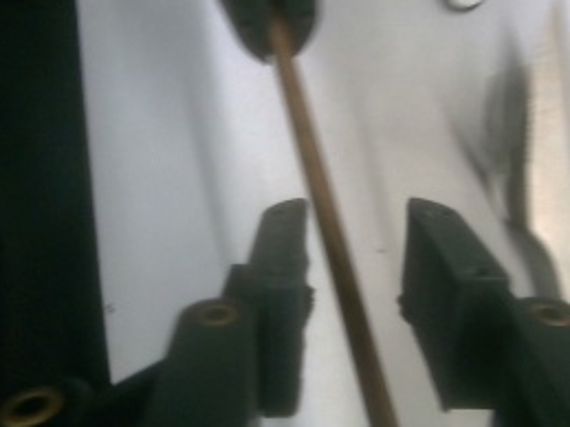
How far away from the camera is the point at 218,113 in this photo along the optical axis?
0.186 m

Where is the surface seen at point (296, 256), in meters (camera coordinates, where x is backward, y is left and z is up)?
(-0.082, -0.002, -0.007)

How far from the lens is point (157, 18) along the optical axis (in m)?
0.193

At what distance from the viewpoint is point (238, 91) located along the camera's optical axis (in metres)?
0.189

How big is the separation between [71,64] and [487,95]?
169mm

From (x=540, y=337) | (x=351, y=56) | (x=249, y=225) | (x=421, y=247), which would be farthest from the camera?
(x=351, y=56)

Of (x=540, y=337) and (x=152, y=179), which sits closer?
(x=540, y=337)

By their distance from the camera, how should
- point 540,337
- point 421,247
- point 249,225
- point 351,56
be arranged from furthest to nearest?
point 351,56
point 249,225
point 421,247
point 540,337

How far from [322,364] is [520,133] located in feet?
0.392

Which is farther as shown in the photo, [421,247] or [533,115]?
[533,115]

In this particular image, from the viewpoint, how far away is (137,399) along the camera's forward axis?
0.211 ft

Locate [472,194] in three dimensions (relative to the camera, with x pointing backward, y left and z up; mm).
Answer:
(-187, -75, 8)

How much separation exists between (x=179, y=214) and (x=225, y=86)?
5.4 cm

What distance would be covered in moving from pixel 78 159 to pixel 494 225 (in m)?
0.163

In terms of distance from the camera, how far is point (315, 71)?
0.634 feet

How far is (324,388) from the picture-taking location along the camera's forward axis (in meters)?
0.166

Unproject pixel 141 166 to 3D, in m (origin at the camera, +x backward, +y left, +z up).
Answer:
(-0.179, 0.052, 0.017)

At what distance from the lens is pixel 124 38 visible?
190mm

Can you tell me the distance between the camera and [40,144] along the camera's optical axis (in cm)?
20.2

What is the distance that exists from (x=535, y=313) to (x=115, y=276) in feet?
0.456

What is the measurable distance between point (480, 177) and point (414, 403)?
0.091 m

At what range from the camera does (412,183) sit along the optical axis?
0.609ft

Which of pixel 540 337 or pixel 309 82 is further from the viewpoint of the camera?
pixel 309 82
